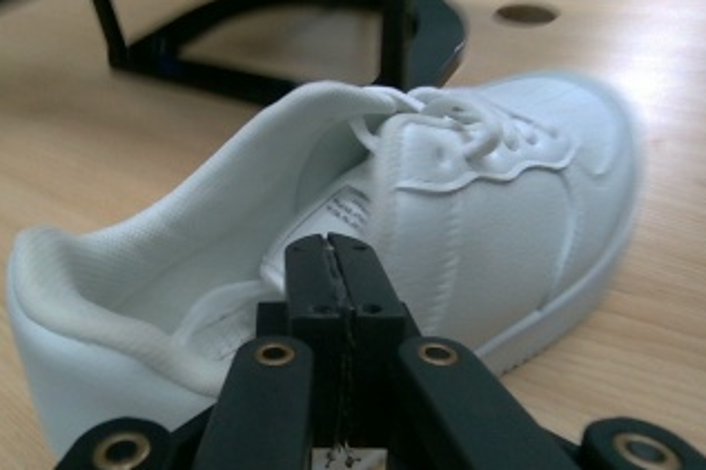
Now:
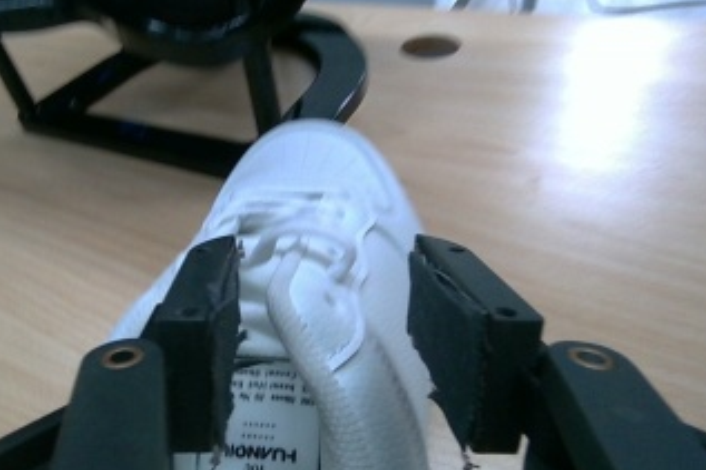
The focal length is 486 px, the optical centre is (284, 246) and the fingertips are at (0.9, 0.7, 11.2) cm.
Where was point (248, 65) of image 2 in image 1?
[384, 6]
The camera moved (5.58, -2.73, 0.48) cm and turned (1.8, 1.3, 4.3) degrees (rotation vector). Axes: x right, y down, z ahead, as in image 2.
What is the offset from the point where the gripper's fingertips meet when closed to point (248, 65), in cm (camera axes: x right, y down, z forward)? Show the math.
Match in image 1: (384, 6)
Lens distortion: small
Without the rotation = (384, 6) rotated by (-1.8, -1.3, -4.3) degrees = (354, 19)
Parallax in x = 354 - 248 = 106 px
Pixels from centre = 354 - 284 = 70 px
Depth = (focal length * move right - pixels from centre * move ahead) / parallax = (486 * 5.58 - 70 * 0.48) / 106 = (2711.88 - 33.6) / 106 = 2678.28 / 106 = 25.3 cm
Right of the camera = (x - centre x) * depth / focal length = (248 - 284) * 25.3 / 486 = -1.9 cm
Down from the camera = (y - centre y) * depth / focal length = (65 - 246) * 25.3 / 486 = -9.4 cm
Offset = (right, down, depth) - fingertips = (-1.9, -9.4, 25.3) - (0.9, 0.7, 11.2) = (-2.8, -10.1, 14.1) cm
Between the fingers? no
